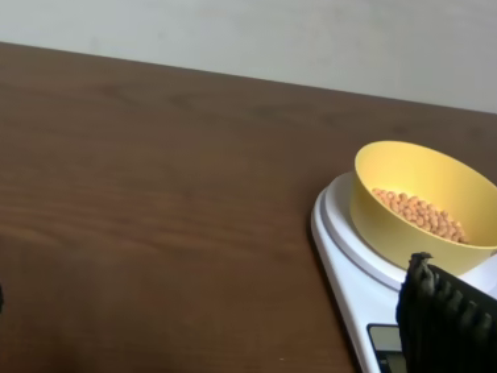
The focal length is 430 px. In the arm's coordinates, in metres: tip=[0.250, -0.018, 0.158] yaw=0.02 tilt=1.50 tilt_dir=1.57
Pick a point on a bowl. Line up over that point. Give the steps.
Bowl: at (476, 233)
Spot straight below the gripper: below the picture
Error right in the picture ≈ 0.236 m
Error up in the picture ≈ 0.177 m
Picture right, in the arm's axes = (cos(yaw), sin(yaw)) = (cos(0.02), sin(0.02)) = (1.000, 0.020)
Picture up, in the arm's axes = (-sin(yaw), cos(yaw)) = (-0.020, 1.000)
Move = error right × picture right + error up × picture up = 0.236 × (1.000, 0.020) + 0.177 × (-0.020, 1.000) = (0.232, 0.182) m
New position = tip + move = (0.250, -0.018) + (0.232, 0.182) = (0.482, 0.164) m
Length of the move = √(0.232² + 0.182²) = 0.295 m
Lined up already (within 0.02 m)? 0.295 ≥ 0.02, so no
